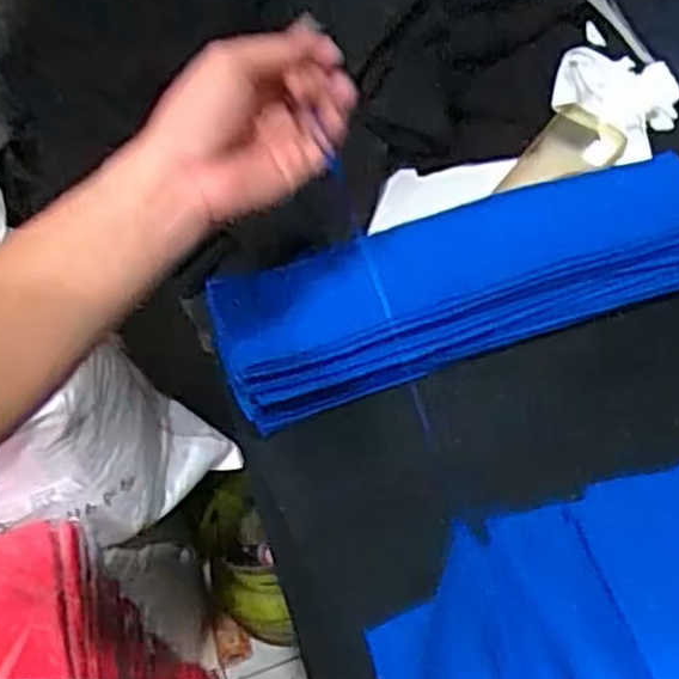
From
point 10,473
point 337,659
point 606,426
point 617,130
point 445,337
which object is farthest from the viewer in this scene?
point 337,659

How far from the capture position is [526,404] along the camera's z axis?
3.688 ft

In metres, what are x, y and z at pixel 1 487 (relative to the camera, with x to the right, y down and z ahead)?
(-0.352, 0.164, 0.952)

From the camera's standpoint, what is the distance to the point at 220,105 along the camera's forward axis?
53.4 cm

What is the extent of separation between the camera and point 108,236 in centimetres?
52.3

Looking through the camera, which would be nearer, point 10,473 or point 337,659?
point 10,473

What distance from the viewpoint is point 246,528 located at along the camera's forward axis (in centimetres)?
128.6

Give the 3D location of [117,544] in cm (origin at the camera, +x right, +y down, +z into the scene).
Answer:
(-28.0, 26.9, 111.2)

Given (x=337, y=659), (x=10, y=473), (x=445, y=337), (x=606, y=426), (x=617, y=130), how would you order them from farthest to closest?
(x=337, y=659)
(x=606, y=426)
(x=10, y=473)
(x=617, y=130)
(x=445, y=337)

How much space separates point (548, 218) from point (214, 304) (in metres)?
0.294

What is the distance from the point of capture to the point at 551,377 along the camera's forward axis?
1.093 metres

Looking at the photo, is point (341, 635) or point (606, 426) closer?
point (606, 426)

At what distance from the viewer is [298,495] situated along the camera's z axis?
1264mm

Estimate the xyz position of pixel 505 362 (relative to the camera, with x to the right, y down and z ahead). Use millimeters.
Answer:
(224, 32, 1105)

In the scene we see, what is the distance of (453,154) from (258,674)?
3.160ft

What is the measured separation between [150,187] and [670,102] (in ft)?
1.890

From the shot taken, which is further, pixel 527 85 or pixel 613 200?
pixel 527 85

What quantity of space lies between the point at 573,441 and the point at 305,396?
532mm

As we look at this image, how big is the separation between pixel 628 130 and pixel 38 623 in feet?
2.647

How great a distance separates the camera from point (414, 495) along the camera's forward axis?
122.1 centimetres

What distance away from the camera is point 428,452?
1.188 meters

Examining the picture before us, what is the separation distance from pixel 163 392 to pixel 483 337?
61.6 centimetres

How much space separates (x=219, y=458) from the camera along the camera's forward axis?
1.251 m
